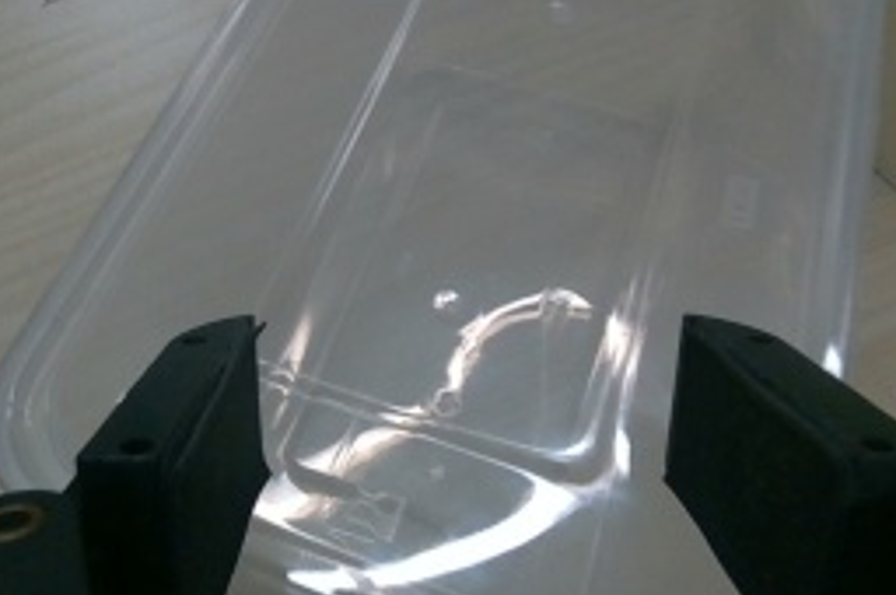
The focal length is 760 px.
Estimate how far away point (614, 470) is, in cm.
17.3
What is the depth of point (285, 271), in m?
0.20
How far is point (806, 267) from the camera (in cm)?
19.8
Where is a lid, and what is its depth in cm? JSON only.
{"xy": [509, 145], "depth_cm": 21.5}
